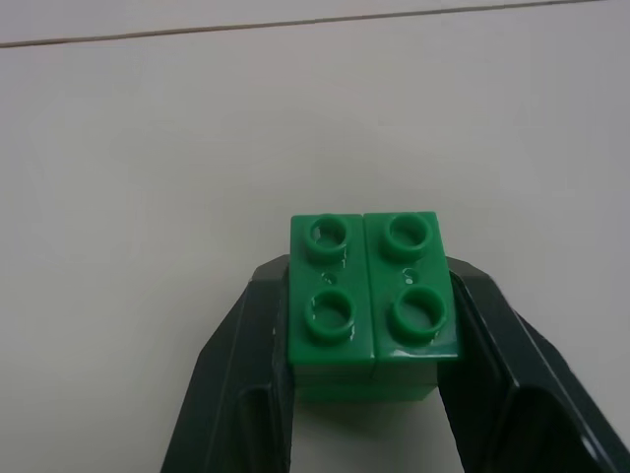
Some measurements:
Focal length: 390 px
**Give me the depth of point 337,332. Measure in centimetres. Just the number.**
6.6

**Estimate depth: the green brick at 376,297. Measure in centimetres. Just the number.**
7.3

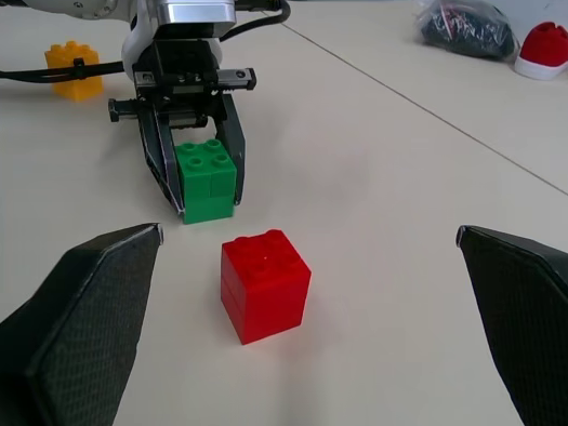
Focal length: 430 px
**Give me the depth of point 440,140. Measure in centimetres. Just the number.**
38.2

**Estimate depth: the yellow-orange cube at 77,90. Measure in centimetres. Just the number.**
35.7

